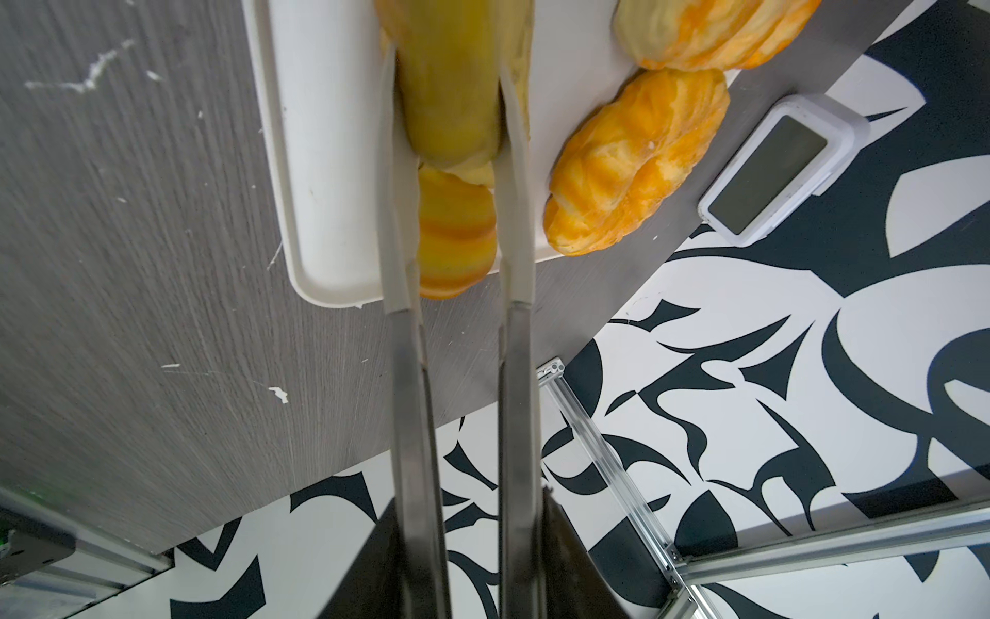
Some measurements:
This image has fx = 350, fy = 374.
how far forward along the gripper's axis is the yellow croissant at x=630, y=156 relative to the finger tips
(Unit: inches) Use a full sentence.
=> Moving straight along its axis, the tool tip reaches the level of the yellow croissant at x=630, y=156 after 6.4 in.
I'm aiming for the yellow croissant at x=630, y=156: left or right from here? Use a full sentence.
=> To grasp the yellow croissant at x=630, y=156, the jaws have to slide right.
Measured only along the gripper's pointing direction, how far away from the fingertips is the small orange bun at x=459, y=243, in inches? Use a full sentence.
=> The forward distance from the fingertips along the gripper's pointing direction to the small orange bun at x=459, y=243 is 4.6 in.
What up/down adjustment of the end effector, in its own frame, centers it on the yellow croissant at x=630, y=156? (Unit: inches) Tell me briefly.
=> It's 2.9 in up.
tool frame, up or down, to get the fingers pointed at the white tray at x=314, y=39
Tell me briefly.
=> Go up.
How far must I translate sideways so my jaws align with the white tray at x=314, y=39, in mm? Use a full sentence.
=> With respect to the gripper tips, the lateral displacement of the white tray at x=314, y=39 is 55 mm left.
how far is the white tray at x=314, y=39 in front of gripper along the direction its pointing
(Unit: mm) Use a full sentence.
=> Depth-wise, along the approach, the white tray at x=314, y=39 lies in front of the fingers by 94 mm.
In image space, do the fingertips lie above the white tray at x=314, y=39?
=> No.
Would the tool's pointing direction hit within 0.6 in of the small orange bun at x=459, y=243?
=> No
